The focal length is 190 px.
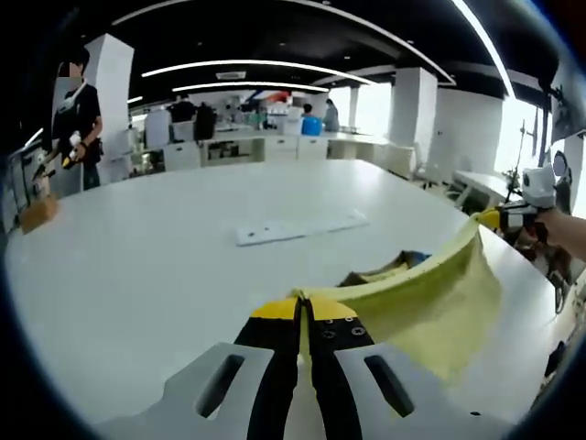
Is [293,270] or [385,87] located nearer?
[293,270]

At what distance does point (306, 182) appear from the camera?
63.0 cm

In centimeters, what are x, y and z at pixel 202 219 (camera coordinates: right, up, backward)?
(-21.8, -0.4, -39.1)

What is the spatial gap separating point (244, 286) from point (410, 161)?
3.595m

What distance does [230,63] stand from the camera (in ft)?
11.516

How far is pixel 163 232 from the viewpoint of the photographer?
332 mm

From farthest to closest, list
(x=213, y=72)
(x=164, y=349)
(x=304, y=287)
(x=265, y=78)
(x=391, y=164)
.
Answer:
1. (x=265, y=78)
2. (x=213, y=72)
3. (x=391, y=164)
4. (x=304, y=287)
5. (x=164, y=349)

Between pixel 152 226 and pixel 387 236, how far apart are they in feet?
1.687

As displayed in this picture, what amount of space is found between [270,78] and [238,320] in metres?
6.611

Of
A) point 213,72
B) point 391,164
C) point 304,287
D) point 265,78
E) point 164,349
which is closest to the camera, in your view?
point 164,349

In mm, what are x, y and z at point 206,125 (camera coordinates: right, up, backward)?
(-1007, 979, -1719)

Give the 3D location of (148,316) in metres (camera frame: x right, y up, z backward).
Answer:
(-0.198, -0.128, -0.168)

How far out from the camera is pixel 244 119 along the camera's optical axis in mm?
5260

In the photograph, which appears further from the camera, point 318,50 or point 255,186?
point 318,50

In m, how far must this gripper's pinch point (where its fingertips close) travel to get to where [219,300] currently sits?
0.154

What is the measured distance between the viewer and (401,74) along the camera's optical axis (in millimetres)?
2916

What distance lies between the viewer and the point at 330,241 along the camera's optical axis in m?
0.355

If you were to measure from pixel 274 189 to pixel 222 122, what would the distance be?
19.442 feet

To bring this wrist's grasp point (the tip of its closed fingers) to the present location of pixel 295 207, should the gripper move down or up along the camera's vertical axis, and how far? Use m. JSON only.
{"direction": "up", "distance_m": 0.075}

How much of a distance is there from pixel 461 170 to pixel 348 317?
2643mm

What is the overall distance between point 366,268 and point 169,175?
0.798 meters

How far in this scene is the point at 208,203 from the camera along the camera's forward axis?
1.498 feet

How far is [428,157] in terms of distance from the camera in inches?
141.95

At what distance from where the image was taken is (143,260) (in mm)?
252

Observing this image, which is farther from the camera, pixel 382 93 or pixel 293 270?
pixel 382 93

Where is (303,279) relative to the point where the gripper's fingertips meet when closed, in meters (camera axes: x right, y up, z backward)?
(0.006, -0.038, -0.146)

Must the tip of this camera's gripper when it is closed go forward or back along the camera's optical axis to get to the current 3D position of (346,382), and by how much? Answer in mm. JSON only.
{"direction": "back", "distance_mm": 78}
